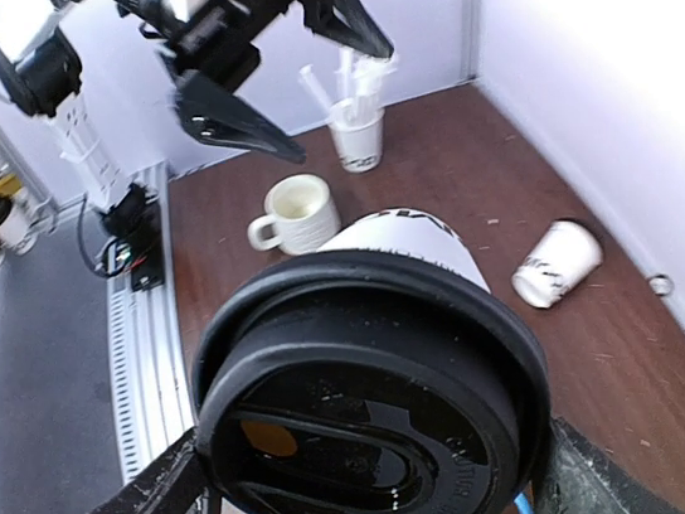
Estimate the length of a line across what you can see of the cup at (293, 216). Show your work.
Physical size ≈ 13.5 cm
Opposite edges: (248, 233), (332, 203)
Size in pixels = √((332 - 248)² + (233 - 203)²) = 89 px
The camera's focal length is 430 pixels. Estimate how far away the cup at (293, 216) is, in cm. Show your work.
Depth = focal length × physical size / size in pixels = 430 × 13.5 / 89 = 65.2 cm
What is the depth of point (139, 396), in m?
0.53
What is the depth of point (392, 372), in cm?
7.0
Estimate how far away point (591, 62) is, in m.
0.59
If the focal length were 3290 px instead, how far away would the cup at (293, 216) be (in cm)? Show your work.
Depth = focal length × physical size / size in pixels = 3290 × 13.5 / 89 = 499.0 cm
